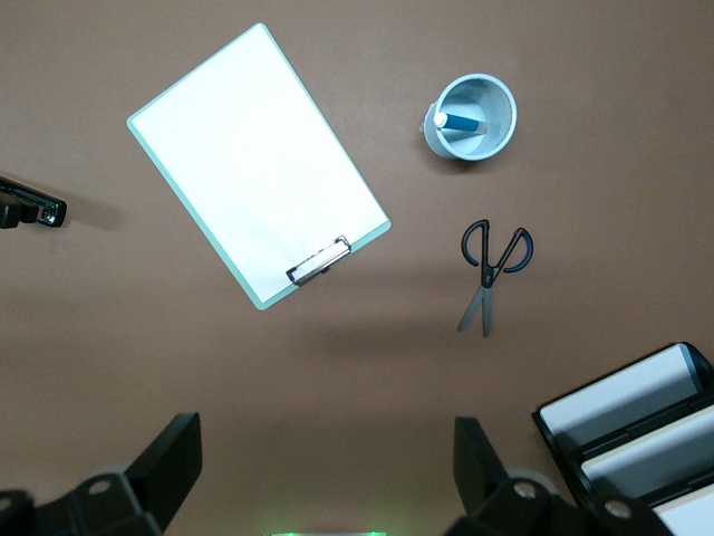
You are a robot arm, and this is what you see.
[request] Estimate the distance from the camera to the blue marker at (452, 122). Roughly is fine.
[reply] 48cm
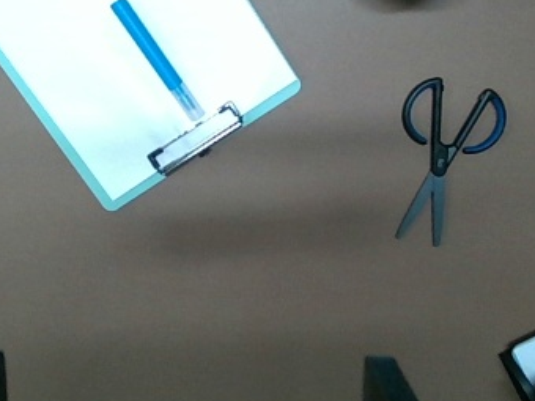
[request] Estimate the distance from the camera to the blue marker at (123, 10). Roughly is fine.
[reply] 54cm
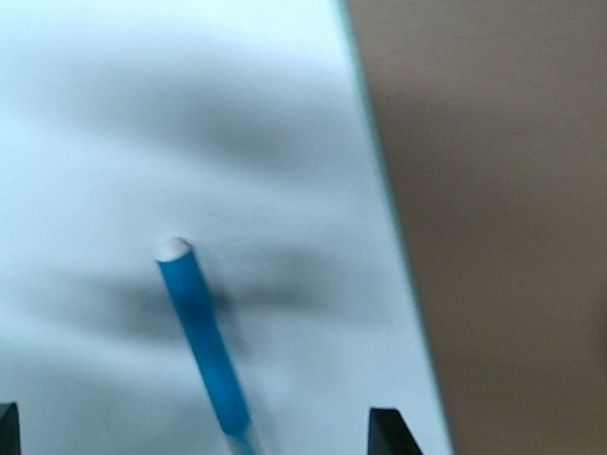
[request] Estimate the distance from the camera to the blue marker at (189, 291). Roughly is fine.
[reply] 26cm
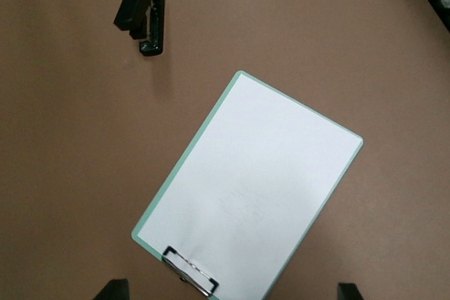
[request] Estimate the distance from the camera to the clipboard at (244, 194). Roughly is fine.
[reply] 51cm
